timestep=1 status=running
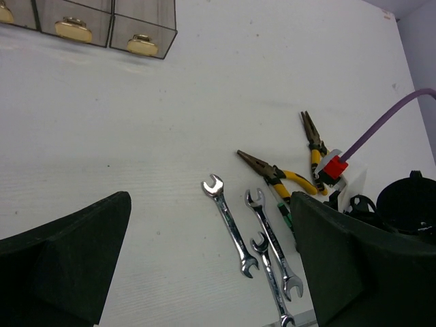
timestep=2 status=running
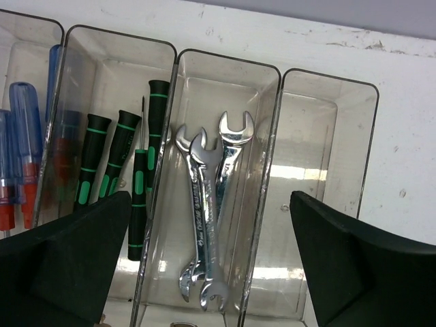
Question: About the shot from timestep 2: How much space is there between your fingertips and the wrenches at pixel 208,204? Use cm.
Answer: 9.4

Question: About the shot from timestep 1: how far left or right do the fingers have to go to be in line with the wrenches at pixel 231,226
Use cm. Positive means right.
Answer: 2.2

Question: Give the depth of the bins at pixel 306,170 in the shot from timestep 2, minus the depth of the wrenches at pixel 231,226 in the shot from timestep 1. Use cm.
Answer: -12.8

